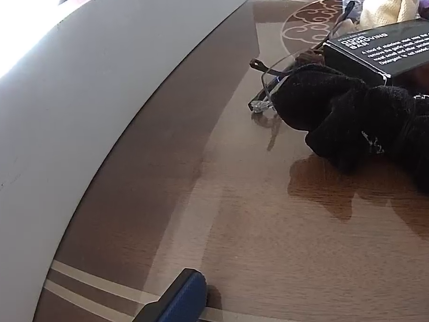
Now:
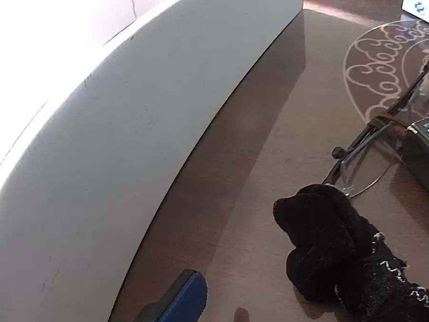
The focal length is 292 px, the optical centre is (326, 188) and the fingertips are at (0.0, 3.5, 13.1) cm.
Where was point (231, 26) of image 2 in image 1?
[178, 3]
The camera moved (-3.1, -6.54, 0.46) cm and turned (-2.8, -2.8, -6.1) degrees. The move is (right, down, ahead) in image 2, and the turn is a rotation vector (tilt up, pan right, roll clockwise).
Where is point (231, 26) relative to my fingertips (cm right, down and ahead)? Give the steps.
In image 1: (178, 3)
Lens distortion: too large to triangulate
Depth by eye ≈ 19.1 cm
Right of the camera ≈ -7.3 cm
Down from the camera ≈ -12.5 cm
From the fingertips = (right, down, depth) − fingertips = (-7.3, -12.5, 19.1) − (0.0, 3.5, 13.1) = (-7.3, -16.0, 6.0) cm
Would closing now pinch that exact spot? no
